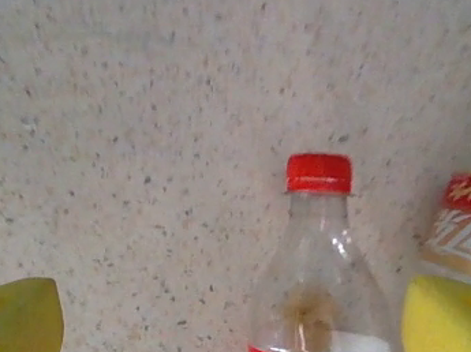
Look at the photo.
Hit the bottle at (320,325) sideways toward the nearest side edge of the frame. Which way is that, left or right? right
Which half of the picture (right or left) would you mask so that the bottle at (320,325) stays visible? left
